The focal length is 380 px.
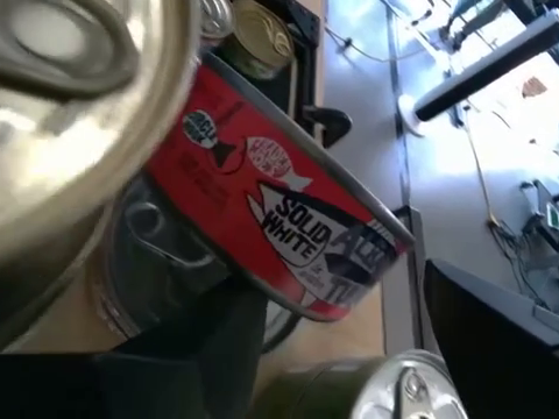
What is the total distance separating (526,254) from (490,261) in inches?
21.42

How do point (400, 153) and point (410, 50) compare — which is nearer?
point (400, 153)

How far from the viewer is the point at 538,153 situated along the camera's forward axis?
348.5 cm

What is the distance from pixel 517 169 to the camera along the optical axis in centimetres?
306.3

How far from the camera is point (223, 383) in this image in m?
0.07

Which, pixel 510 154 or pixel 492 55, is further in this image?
pixel 510 154

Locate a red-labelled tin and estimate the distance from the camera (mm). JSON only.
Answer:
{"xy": [284, 233], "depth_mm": 95}

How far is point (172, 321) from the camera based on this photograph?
70 mm

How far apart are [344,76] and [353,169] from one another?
60.4 centimetres

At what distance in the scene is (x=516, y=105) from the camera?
350.4 centimetres

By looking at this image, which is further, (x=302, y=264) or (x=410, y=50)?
(x=410, y=50)

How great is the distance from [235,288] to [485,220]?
107.77 inches

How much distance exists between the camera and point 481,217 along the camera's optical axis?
2.43 meters

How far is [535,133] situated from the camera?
354.8 cm

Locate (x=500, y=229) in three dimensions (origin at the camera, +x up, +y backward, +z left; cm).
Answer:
(-14.4, -250.9, -155.3)

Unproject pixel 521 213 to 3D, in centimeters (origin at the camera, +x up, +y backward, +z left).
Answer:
(-3.3, -278.6, -190.1)

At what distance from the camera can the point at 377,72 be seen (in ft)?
7.63
